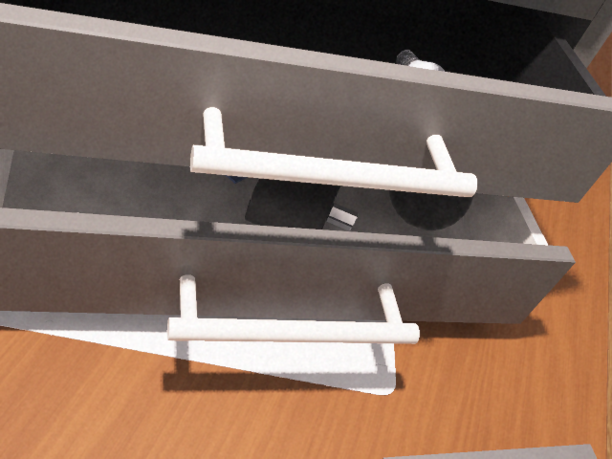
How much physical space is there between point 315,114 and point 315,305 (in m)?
0.119

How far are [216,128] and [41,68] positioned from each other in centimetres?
7.2

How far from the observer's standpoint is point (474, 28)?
47.8 cm

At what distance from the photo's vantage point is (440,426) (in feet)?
1.236

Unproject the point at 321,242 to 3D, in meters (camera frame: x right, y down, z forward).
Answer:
(0.008, 0.007, 0.330)

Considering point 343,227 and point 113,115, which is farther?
point 343,227

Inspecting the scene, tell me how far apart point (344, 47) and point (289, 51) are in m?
0.150

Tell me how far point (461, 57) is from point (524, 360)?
210 mm

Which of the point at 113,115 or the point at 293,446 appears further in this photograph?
the point at 293,446

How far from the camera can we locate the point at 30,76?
261 mm

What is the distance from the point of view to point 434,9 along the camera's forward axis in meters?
0.470

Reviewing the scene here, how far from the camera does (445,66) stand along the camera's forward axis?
1.440ft

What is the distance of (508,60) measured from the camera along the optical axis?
43.5 centimetres

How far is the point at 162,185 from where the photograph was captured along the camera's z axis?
16.33 inches

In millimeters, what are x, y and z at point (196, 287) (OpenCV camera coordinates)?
(-57, 30, 339)

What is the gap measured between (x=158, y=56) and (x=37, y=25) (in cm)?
4.5

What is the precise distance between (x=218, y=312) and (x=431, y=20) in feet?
0.887

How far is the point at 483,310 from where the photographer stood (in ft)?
1.313

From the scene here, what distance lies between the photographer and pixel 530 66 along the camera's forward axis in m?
0.412

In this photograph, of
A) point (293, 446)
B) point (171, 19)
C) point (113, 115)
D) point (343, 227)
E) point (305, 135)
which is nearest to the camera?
point (113, 115)

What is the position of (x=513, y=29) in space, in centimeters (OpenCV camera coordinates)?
(13.8, -13.3, 43.1)

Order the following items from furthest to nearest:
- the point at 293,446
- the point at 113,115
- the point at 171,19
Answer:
the point at 171,19, the point at 293,446, the point at 113,115
